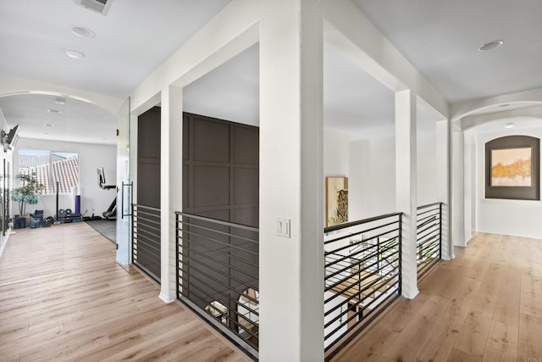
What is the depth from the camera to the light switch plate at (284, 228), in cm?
146.1
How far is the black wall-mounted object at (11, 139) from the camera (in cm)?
355.9
